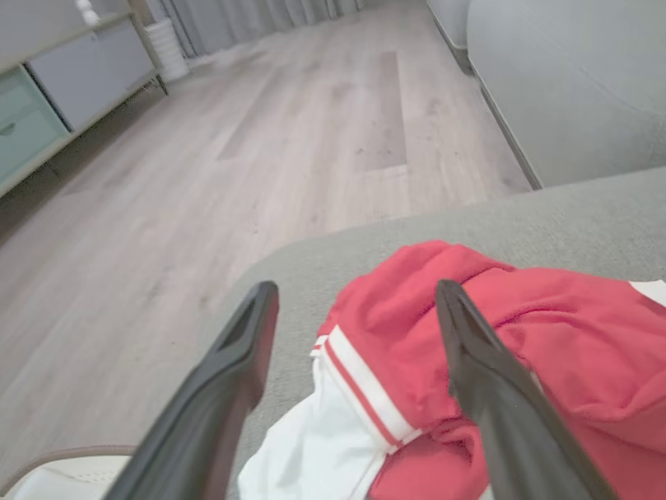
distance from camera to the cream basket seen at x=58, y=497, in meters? 0.547m
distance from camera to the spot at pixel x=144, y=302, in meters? 1.000m
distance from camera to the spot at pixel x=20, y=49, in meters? 2.010m
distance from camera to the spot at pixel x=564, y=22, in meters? 0.697m
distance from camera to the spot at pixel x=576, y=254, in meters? 0.258m
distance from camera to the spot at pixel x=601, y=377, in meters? 0.142m
